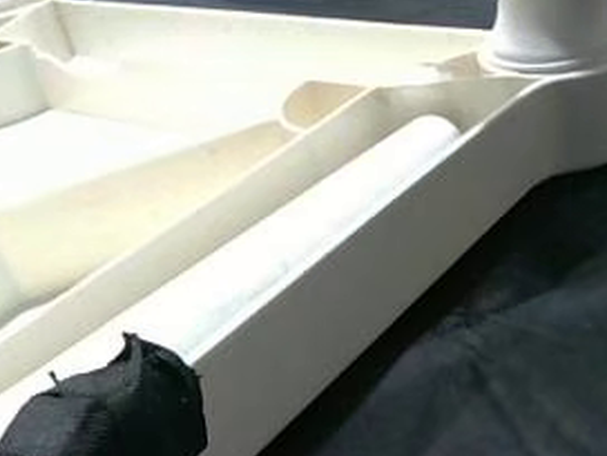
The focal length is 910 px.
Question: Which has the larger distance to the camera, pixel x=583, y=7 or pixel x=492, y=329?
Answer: pixel x=583, y=7

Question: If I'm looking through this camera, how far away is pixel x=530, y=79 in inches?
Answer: 10.2

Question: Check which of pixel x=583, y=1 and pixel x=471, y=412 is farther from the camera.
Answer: pixel x=583, y=1

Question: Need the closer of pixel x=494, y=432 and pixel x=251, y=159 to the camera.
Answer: pixel x=494, y=432

